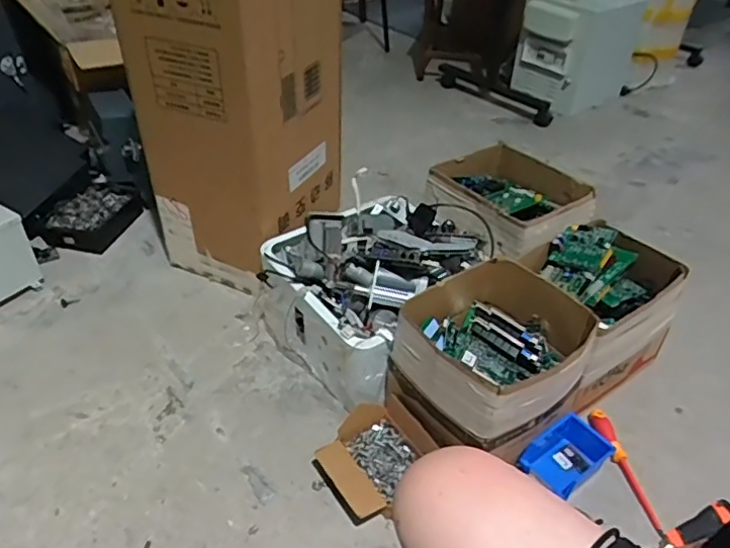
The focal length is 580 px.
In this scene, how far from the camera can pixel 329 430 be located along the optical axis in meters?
1.14

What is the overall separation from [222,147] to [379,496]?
0.71 meters

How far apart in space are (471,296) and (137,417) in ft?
2.29

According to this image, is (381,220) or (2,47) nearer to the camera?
(381,220)

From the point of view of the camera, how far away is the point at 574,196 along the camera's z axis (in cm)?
125.9

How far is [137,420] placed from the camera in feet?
3.76

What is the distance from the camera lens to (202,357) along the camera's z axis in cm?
126.2

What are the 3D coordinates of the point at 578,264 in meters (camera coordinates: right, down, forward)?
(0.415, -0.019, 1.130)

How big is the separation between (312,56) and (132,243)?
71.8cm

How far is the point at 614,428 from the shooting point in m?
1.12

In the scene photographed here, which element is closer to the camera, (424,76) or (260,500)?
(260,500)

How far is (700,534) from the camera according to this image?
0.97m

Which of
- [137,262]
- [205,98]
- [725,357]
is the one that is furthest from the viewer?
[137,262]

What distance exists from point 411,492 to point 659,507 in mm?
717

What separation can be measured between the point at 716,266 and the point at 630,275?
292mm

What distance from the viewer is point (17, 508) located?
1009 mm

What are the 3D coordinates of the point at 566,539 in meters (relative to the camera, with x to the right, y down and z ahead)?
(0.166, 0.218, 0.479)

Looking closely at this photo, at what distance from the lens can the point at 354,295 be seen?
110.6 centimetres

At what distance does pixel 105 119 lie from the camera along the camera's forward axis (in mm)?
1514

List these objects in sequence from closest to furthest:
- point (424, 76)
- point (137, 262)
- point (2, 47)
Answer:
1. point (137, 262)
2. point (2, 47)
3. point (424, 76)

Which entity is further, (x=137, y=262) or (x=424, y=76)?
(x=424, y=76)

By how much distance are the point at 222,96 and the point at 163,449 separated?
67.2 cm

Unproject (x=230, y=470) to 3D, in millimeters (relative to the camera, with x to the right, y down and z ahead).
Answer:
(-249, 363, 1074)
